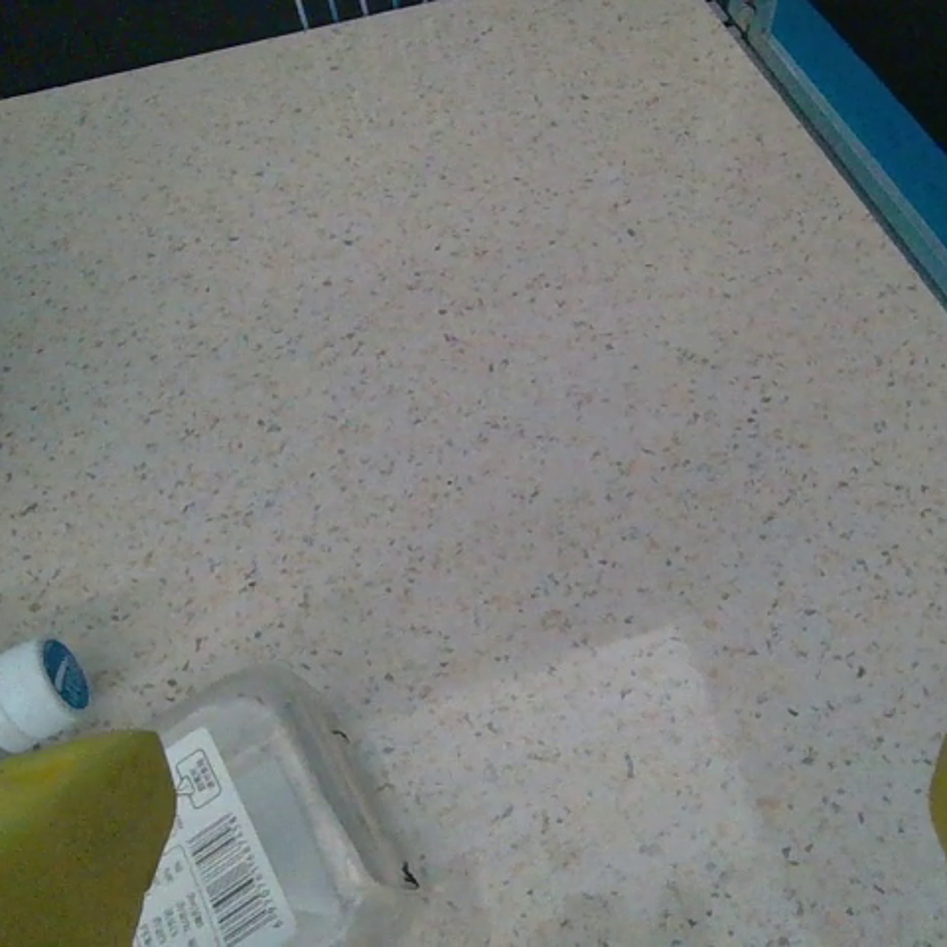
What's the left-right and up-down distance between where the gripper is pointing and the white barcode label at <249, 831>? In metres, please.
left by 0.076, down by 0.097
What left-right shift would put the TCP in line with the white-and-blue bottle cap at <28, 691>? In metres, please.
left by 0.153
how far do the fingers have to go forward to get to the white-and-blue bottle cap at <28, 691>
In metres, please. Just the number.
0.108
What's the approach distance from the fingertips to the white barcode label at <249, 831>? In metres, please. Just the number.
0.070
